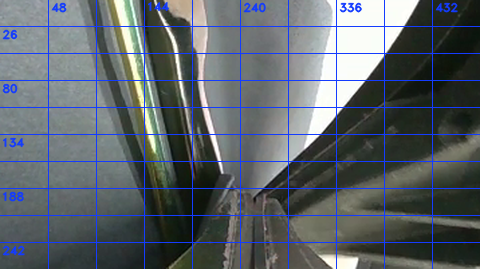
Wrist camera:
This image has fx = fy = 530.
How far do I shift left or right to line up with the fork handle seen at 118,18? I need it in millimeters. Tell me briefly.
From here, 25 millimetres left.
